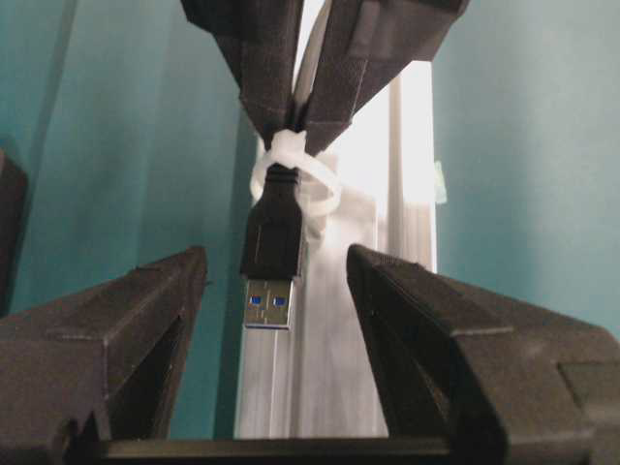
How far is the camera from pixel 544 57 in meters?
0.25

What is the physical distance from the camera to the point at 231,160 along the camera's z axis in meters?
0.23

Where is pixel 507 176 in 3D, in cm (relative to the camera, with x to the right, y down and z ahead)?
(7.8, -2.0, 23.1)

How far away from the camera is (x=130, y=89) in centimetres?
24.7

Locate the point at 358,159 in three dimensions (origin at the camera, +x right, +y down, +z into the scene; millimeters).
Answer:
(21, -24, 211)

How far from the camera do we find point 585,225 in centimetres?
22.4

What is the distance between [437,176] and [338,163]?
4.5cm

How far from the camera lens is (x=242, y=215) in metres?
0.23

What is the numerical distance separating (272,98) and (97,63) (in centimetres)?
14.0

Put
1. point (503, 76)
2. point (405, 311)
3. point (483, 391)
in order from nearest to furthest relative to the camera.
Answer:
1. point (483, 391)
2. point (405, 311)
3. point (503, 76)

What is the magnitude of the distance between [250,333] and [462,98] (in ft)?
0.42

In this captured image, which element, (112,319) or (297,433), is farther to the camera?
(297,433)

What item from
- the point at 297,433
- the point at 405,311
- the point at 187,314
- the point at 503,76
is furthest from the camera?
the point at 503,76

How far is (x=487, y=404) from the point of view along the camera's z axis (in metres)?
0.07

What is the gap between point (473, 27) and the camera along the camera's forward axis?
25.5cm

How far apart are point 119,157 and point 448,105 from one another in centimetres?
12.9

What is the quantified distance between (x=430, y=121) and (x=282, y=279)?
0.10 meters

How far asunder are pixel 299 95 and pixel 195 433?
11.6 cm

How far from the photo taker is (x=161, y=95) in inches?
9.67

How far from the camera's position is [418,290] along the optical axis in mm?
110

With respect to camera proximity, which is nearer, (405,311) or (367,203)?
(405,311)

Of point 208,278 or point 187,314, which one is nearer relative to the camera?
point 187,314

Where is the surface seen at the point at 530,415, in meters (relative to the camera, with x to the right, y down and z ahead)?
(0.027, 0.021, 0.071)
